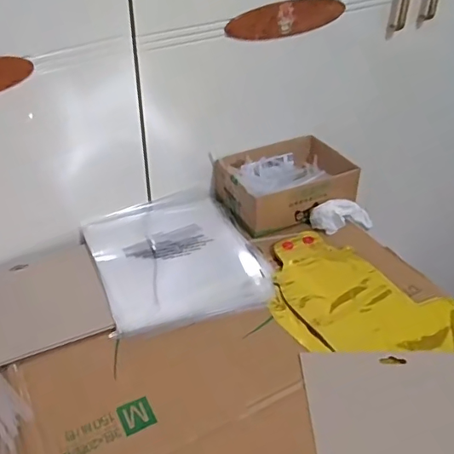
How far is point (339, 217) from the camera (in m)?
0.710
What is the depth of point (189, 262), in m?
0.685
